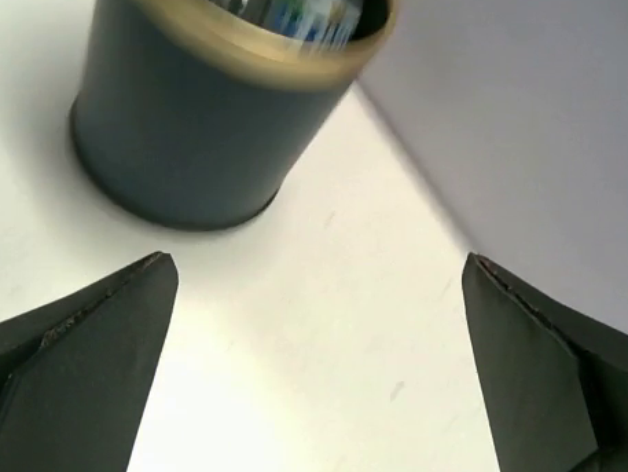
The spot at (47, 164) appears at a camera distance of 511 millimetres.
The spot at (95, 201) has a depth from the camera of 515 millimetres.
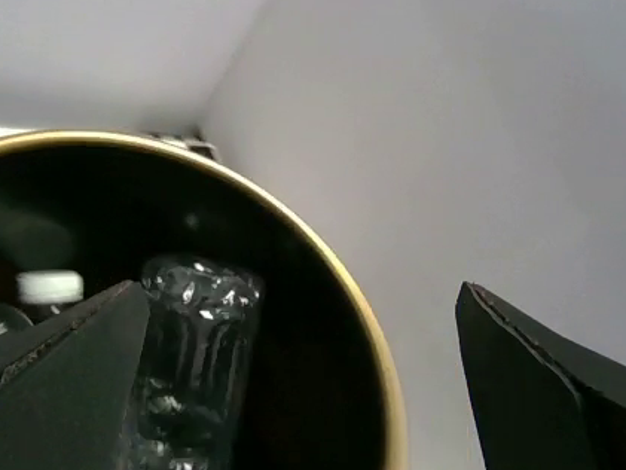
The spot at (131, 167) appears at a camera distance of 276 millimetres.
The spot at (625, 374) has a depth from the camera of 90 millimetres.
